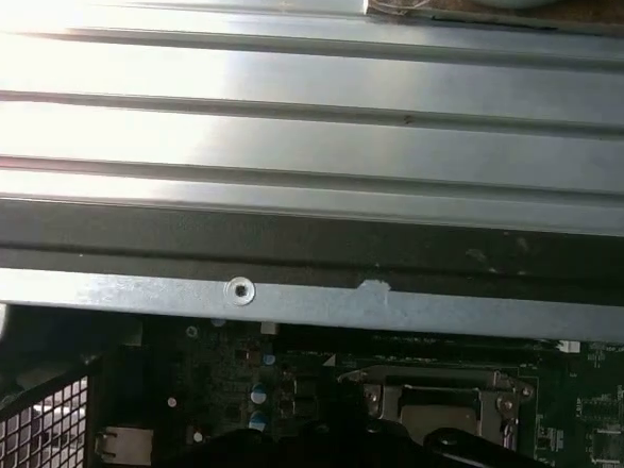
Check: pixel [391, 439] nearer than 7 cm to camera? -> nope
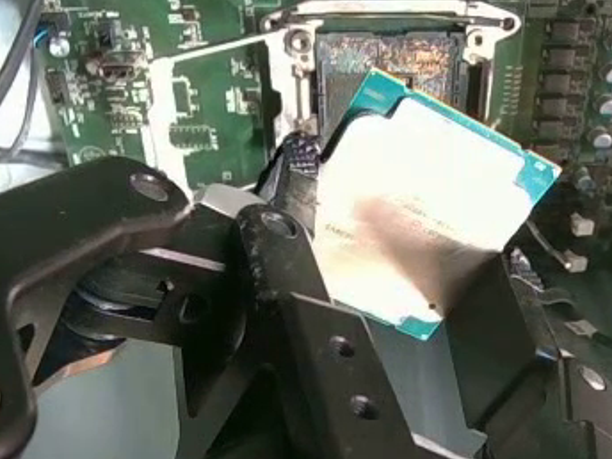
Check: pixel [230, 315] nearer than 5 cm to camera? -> nope
